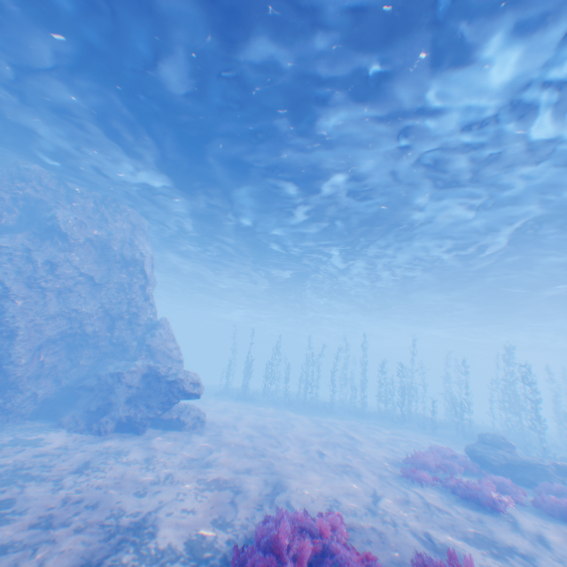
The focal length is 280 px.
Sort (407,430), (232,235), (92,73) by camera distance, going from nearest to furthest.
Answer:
(92,73) < (232,235) < (407,430)

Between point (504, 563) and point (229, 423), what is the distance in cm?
1425

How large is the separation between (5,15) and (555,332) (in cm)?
5667

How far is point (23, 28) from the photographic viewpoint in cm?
880

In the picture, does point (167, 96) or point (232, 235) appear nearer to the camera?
point (167, 96)

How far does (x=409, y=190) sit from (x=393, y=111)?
15.8 feet

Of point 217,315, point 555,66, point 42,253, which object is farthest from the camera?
point 217,315

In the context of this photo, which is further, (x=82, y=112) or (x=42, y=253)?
(x=42, y=253)

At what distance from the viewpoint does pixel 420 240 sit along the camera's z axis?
1864cm

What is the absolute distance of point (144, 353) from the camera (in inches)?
664

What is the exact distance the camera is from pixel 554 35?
291 inches

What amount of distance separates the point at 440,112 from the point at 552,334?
46.3 metres

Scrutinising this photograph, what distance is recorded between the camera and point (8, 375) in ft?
40.6

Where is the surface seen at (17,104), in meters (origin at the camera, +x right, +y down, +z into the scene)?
(-10.98, -7.40, 11.69)

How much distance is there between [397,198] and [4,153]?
2080cm

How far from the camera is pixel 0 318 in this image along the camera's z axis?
12.5 metres

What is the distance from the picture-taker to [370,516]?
793 centimetres

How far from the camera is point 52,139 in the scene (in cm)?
1350

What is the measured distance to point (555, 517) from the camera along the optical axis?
9.38 meters

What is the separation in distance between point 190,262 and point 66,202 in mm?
12793

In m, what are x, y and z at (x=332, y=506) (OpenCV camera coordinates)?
(1.43, 6.47, 8.23)

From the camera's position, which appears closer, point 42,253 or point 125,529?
point 125,529

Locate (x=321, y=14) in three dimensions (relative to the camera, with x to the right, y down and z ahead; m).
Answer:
(1.00, -7.15, 7.54)
